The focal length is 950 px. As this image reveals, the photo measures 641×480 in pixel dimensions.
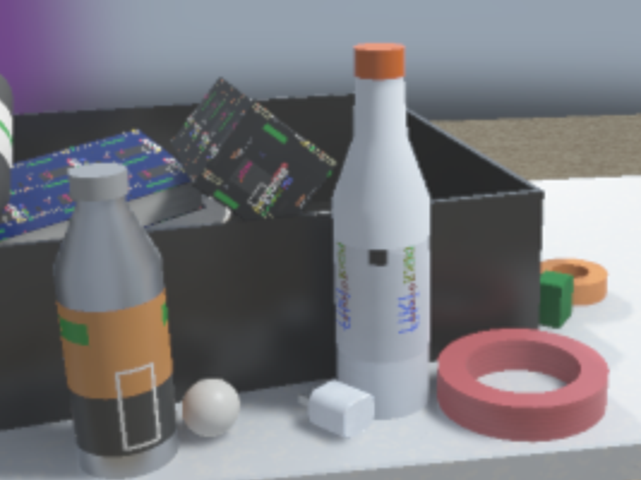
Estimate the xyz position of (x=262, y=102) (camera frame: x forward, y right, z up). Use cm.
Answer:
(98.9, -5.8, 14.3)

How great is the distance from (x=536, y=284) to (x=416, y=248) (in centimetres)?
14.5

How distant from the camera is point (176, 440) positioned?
0.576m

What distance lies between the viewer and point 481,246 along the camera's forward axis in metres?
0.653

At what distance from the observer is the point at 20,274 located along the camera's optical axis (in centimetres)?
58.5

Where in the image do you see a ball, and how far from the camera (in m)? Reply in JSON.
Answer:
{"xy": [210, 406], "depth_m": 0.575}

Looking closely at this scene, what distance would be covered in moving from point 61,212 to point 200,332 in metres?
0.170

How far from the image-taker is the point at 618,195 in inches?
40.90

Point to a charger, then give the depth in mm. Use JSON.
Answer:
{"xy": [339, 409], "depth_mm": 574}

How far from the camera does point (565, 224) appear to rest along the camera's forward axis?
95.0 cm

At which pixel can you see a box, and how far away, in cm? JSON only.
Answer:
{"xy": [248, 157], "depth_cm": 67.3}

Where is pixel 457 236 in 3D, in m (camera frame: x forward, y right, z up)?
(0.646, 0.095, 0.003)

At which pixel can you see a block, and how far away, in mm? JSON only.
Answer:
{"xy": [555, 298], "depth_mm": 707}

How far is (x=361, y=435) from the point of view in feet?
1.920

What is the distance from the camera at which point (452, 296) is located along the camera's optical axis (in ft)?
2.166

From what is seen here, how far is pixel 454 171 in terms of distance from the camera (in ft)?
2.650
